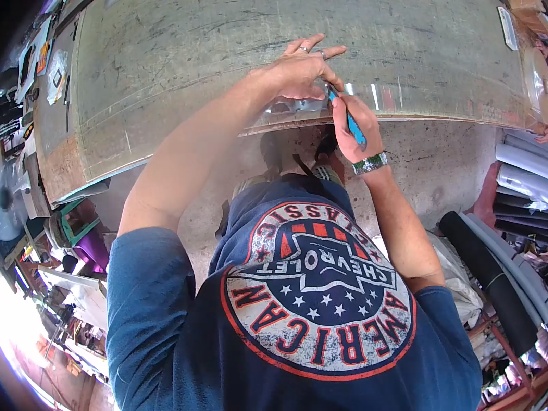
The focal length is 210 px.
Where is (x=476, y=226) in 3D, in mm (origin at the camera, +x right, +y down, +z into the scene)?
(1843, 210, 1259)

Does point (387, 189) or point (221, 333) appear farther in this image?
point (387, 189)

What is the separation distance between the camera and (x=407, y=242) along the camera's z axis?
0.288 metres

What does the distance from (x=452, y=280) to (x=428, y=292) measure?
1.022 meters

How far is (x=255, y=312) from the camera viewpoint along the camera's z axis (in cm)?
18.3

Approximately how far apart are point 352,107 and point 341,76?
10.5cm

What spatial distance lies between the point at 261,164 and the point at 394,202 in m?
0.980

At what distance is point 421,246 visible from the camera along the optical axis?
0.909ft

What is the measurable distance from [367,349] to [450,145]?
1.679 m

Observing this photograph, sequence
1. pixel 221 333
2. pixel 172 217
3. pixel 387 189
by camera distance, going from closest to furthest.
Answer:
pixel 221 333 < pixel 172 217 < pixel 387 189

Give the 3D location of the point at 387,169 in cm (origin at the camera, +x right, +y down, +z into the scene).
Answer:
(18.2, -5.9, 30.2)

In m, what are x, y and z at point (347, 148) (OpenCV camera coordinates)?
(0.115, -0.090, 0.309)

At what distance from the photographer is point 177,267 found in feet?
0.649

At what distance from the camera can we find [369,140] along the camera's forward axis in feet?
0.943

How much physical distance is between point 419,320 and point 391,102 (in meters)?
0.397

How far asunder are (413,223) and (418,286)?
0.349ft

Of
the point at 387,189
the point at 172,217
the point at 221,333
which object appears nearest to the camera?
the point at 221,333

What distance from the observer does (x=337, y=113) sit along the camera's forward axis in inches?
11.66

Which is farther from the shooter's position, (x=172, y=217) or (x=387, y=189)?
(x=387, y=189)

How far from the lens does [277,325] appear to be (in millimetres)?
169

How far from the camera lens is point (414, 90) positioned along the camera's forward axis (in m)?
0.329

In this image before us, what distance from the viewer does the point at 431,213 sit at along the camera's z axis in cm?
138.8
